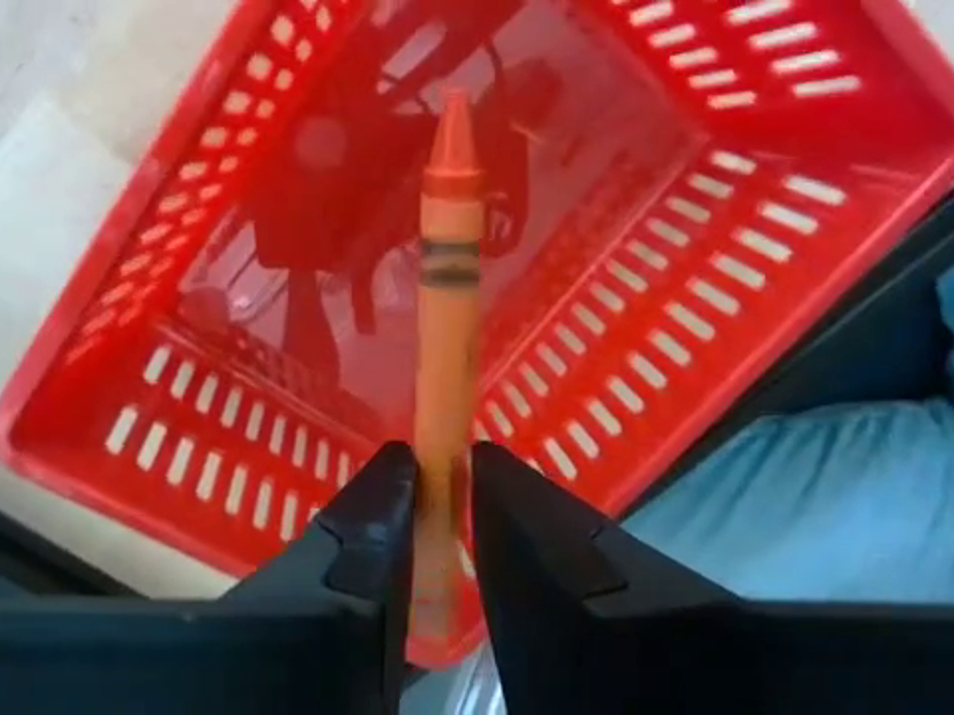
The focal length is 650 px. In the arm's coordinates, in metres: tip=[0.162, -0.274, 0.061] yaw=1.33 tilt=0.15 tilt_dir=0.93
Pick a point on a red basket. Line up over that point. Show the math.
Red basket: pixel (146, 429)
Spot straight below the gripper: (388, 329)
Error right in the image ≈ -0.059 m
Error up in the image ≈ -0.008 m
Image right, in the arm's axes = (cos(yaw), sin(yaw)) = (cos(1.33), sin(1.33)) = (0.238, 0.971)
Image up, in the arm's axes = (-sin(yaw), cos(yaw)) = (-0.971, 0.238)
Move = error right × image right + error up × image up = -0.059 × (0.238, 0.971) + (-0.008) × (-0.971, 0.238) = (-0.006, -0.059) m
Goal = tip + move = (0.162, -0.274) + (-0.006, -0.059) = (0.156, -0.333) m
Length of the move = √((-0.006)² + (-0.059)²) = 0.059 m
Lined up to begin with (within 0.02 m)? 0.059 ≥ 0.02, so no
